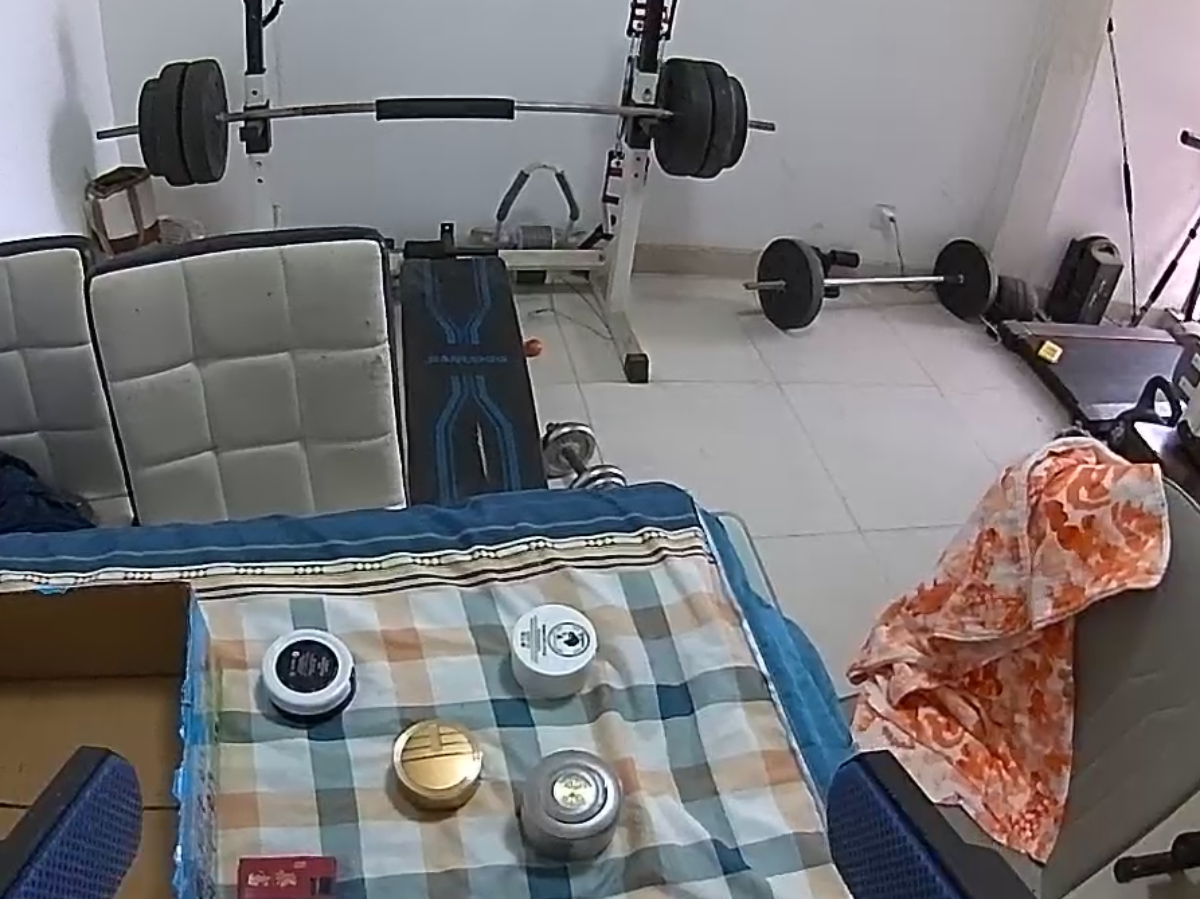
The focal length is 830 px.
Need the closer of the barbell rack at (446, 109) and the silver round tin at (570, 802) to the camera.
The silver round tin.
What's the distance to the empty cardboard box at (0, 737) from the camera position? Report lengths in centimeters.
About 61.8 centimeters.
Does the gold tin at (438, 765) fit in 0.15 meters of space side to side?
Yes.
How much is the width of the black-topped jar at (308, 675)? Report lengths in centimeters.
About 8.0 centimeters.
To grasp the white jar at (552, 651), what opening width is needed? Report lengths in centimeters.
About 7.3 centimeters.
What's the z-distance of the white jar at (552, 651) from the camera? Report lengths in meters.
About 0.684 meters.
